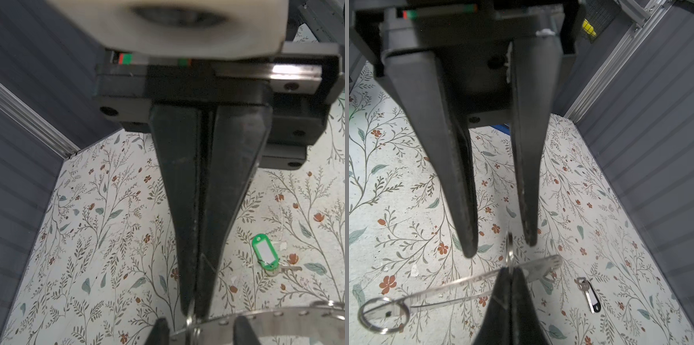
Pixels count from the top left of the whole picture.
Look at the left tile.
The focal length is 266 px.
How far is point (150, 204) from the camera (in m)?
0.49
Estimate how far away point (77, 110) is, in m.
0.75
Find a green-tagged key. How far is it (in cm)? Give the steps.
Pixel: (264, 255)
Endpoints: (256, 235), (273, 270)
Apparent size = sqrt((273 - 256)^2 + (270 - 235)^2) = 39 px
True size: about 4.5 cm
Distance = focal length * true size / apparent size = 266 * 4.5 / 39 = 30.7 cm
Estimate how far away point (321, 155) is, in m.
0.36
